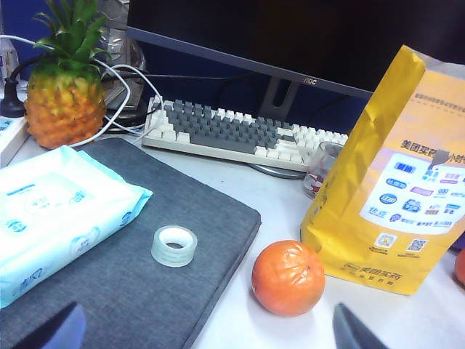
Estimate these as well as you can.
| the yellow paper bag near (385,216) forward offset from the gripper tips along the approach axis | 23.1 cm |
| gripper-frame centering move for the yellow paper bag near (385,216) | right: 16.7 cm / down: 13.4 cm |
